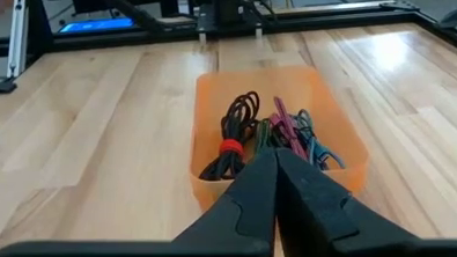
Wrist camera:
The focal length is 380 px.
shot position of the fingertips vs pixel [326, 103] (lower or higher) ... lower
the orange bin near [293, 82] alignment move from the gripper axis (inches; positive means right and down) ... (2, 3)
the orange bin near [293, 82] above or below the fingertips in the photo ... above
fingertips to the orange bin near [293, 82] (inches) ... 12
